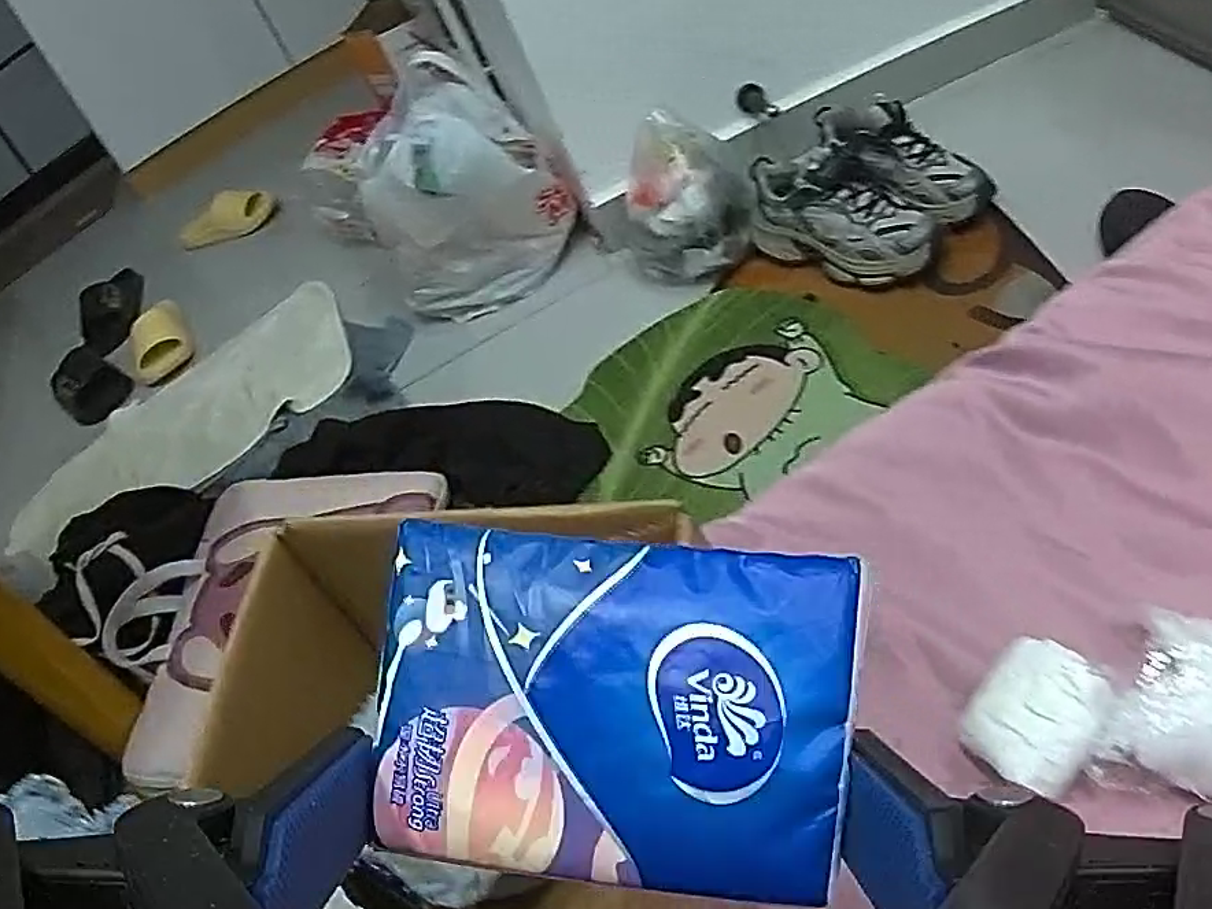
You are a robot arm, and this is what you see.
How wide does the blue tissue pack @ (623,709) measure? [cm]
6.3 centimeters
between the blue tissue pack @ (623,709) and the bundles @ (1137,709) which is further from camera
the bundles
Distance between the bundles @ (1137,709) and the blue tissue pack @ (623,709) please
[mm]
226 millimeters
